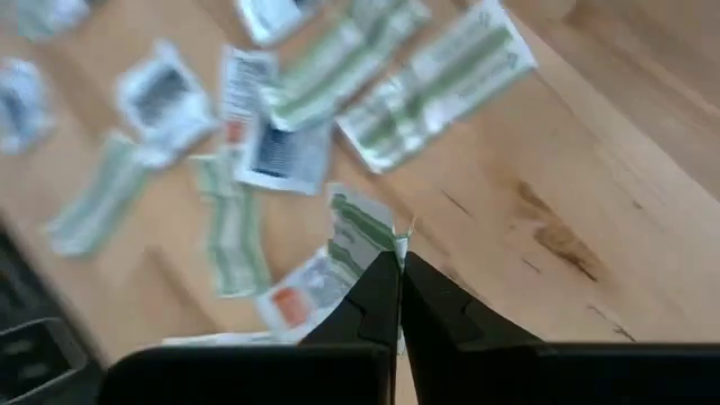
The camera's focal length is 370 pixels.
- Give me the depth of the spot at pixel (296, 46). Use m. Tell me briefly.
- 0.177 m.
- For this image, determine the depth of the spot at pixel (476, 295). Use m. Tell me briefly.
- It's about 0.162 m away.
- What's the depth of the spot at pixel (430, 78) in this frame (m)? Tell me briefly.
- 0.159 m.
- What's the range from the camera to the spot at pixel (681, 224) (m)? Tell me briefly.
- The depth is 0.137 m.
- Which is farther away in this picture, the spot at pixel (416, 252) or the spot at pixel (47, 142)? Tell me briefly.
- The spot at pixel (47, 142) lies farther out.
- What's the depth to the spot at pixel (675, 300) (m)? Tell me briefly.
- About 0.139 m from the camera.
